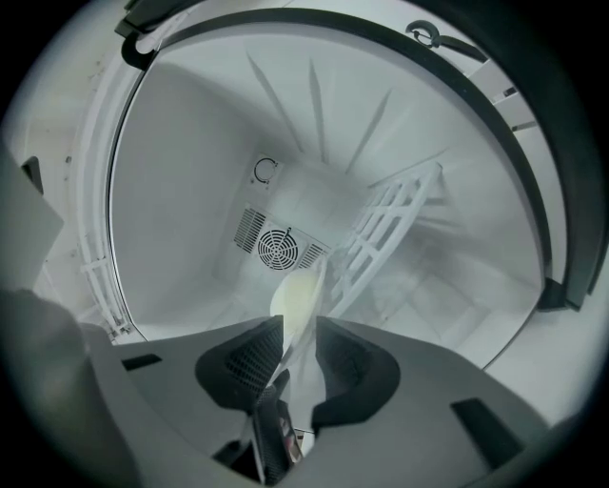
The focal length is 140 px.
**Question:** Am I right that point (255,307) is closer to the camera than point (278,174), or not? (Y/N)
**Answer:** N

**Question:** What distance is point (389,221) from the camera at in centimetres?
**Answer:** Maybe 11.3 centimeters.

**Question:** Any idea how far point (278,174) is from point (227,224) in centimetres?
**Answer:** Around 14.5 centimeters, point to point.

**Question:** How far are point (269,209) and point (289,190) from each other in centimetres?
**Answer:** ~5.1 centimeters

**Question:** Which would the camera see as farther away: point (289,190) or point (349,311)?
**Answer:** Point (349,311) is the more distant one.

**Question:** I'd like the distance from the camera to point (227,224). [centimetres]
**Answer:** About 28.1 centimeters from the camera.

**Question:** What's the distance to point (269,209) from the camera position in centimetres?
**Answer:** 25.9 centimeters from the camera.

